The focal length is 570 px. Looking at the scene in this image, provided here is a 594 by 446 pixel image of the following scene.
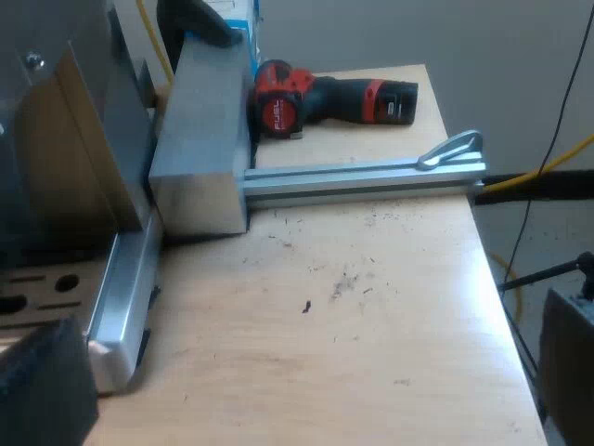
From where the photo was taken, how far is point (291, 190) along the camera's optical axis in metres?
0.570

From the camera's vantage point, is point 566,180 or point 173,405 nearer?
point 173,405

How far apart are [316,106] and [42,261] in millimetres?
356

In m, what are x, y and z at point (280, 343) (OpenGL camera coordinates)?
(-0.020, -0.091, -0.466)

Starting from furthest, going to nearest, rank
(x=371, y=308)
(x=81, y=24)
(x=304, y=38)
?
(x=304, y=38), (x=371, y=308), (x=81, y=24)

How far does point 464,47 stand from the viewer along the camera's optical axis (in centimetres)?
130.3

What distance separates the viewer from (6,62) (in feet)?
1.012

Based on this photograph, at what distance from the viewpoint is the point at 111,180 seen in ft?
1.509

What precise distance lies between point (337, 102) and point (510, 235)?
3.739ft

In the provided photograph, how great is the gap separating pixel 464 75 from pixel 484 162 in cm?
86.3

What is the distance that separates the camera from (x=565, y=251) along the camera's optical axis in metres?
1.603

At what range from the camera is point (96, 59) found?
0.435m

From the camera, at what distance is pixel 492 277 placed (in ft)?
1.633

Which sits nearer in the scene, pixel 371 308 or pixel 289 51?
pixel 371 308

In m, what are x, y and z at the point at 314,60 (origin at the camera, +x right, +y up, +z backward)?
(0.021, 0.402, -1.329)

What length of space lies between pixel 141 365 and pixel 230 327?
7.7 cm

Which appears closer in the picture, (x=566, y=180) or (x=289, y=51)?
(x=289, y=51)

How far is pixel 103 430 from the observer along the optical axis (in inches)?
16.70

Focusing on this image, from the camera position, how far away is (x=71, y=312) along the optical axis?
435 millimetres

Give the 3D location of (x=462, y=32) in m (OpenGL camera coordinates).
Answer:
(0.351, 0.447, -1.277)

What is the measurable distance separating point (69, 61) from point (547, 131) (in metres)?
1.328

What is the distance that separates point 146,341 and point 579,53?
1.231 m

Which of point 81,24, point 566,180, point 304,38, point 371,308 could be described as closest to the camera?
point 81,24
